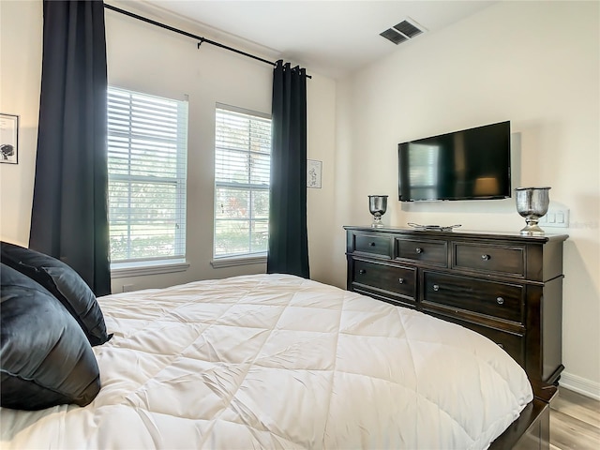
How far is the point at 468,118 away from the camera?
267cm

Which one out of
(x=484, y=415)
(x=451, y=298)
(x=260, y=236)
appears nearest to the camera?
(x=484, y=415)

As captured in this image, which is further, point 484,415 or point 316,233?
point 316,233

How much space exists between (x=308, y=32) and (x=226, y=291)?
2.52 meters

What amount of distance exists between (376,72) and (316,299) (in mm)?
2913

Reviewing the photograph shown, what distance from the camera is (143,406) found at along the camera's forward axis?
2.49ft

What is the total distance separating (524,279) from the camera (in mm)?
1916

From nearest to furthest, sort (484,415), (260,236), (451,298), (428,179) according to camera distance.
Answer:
(484,415), (451,298), (428,179), (260,236)

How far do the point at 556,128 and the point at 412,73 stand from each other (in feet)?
4.72

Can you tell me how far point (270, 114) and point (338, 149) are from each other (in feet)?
3.34

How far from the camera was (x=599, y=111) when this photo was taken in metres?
2.00

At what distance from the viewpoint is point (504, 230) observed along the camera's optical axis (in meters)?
2.44

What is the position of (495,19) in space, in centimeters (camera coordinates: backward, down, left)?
(-249, -167, -159)

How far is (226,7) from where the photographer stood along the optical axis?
2543mm

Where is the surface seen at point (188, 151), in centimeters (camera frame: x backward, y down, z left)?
(-284, -68, 103)

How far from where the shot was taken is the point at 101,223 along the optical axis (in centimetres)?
231

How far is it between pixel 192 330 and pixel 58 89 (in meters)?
2.08

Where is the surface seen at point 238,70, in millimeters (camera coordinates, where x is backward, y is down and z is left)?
(-3125, -1572, 626)

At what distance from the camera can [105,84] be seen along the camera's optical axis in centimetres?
231

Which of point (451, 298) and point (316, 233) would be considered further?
point (316, 233)

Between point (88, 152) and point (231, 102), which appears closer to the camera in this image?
point (88, 152)

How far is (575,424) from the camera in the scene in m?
1.74

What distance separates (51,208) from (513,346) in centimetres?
324
